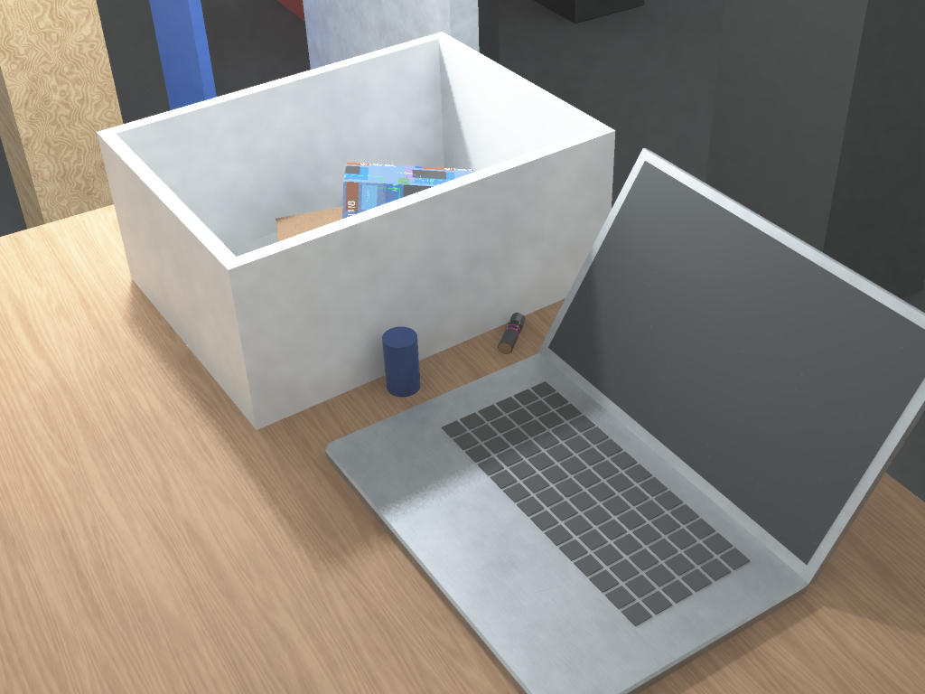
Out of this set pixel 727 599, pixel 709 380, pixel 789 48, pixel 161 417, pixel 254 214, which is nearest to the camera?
pixel 727 599

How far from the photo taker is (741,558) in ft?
2.964

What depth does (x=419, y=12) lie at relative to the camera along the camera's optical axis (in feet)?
8.702

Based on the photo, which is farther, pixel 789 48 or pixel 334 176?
pixel 789 48

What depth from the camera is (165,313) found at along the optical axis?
118.7 cm

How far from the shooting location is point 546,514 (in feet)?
3.106

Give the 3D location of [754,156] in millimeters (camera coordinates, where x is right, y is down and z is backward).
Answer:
(634, -412, -2589)

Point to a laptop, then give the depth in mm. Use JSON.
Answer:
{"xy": [652, 445], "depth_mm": 1005}

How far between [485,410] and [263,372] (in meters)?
0.196

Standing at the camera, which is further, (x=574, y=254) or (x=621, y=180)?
(x=621, y=180)

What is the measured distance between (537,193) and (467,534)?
346 mm

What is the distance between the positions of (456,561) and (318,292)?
0.265 metres

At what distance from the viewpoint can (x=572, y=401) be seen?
3.472 feet

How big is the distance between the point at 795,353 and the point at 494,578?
28.7cm

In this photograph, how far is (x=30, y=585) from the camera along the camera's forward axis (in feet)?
3.022

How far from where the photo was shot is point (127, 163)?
3.626 feet

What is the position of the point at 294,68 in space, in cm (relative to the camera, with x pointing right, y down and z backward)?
(-54.8, -90.6, -388.4)

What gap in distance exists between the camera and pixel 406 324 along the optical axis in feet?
3.606
